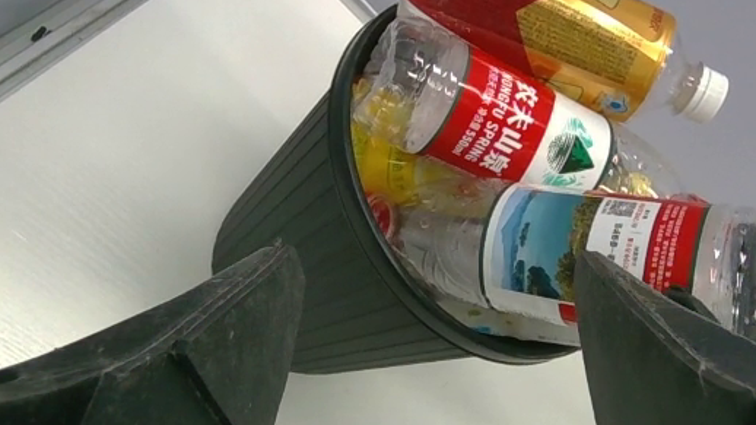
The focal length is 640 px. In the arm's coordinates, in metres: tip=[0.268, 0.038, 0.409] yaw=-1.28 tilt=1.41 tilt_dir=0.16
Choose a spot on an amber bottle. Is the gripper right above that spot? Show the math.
Amber bottle: at (558, 22)
Spot straight below the gripper: (95, 422)
Error right in the picture ~ 0.115 m
Error up in the picture ~ 0.178 m
Picture right, in the arm's axes = (cos(yaw), sin(yaw)) = (cos(-1.28), sin(-1.28)) = (0.287, -0.958)
Picture up, in the arm's axes = (-sin(yaw), cos(yaw)) = (0.958, 0.287)
Move = error right * picture right + error up * picture up = 0.115 * (0.287, -0.958) + 0.178 * (0.958, 0.287) = (0.204, -0.059) m
New position = tip + move = (0.268, 0.038) + (0.204, -0.059) = (0.472, -0.021) m
Distance to move = sqrt(0.204**2 + (-0.059)**2) = 0.212 m
Lined up (within 0.02 m)? 0.212 >= 0.02, so no
